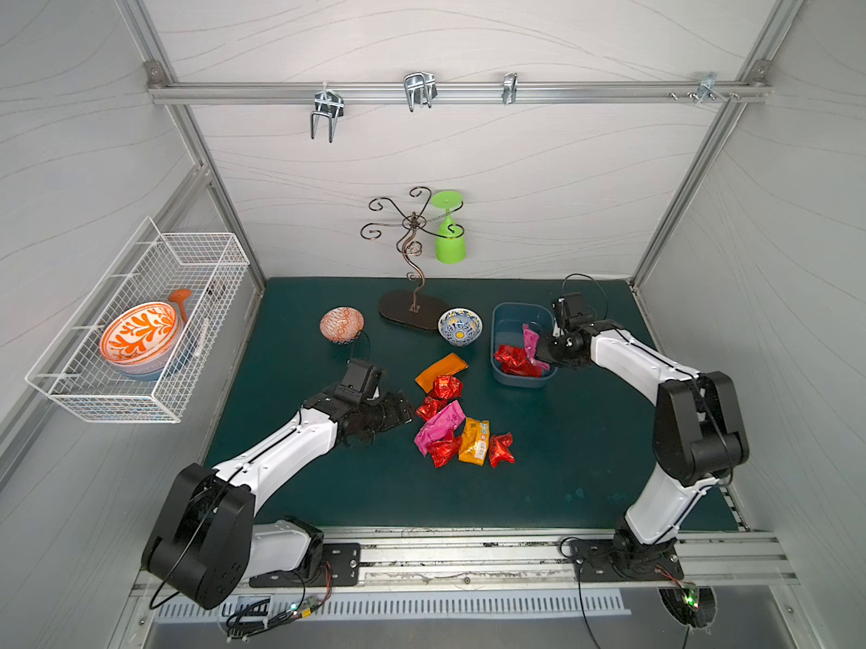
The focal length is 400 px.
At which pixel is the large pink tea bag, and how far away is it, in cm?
(449, 418), 90.7 cm
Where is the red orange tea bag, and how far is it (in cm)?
(446, 386), 96.8 cm
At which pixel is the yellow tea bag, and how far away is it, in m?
(474, 440), 0.879 m
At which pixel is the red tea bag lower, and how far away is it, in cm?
(445, 450), 86.7 cm
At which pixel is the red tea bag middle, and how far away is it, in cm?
(430, 405), 94.1 cm
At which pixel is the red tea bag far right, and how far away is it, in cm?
(502, 447), 86.9 cm
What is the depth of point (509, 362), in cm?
100.2
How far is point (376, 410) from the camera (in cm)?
77.4
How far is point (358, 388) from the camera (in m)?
0.687
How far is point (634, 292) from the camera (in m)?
1.262
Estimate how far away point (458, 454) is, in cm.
88.1
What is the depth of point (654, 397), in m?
0.551
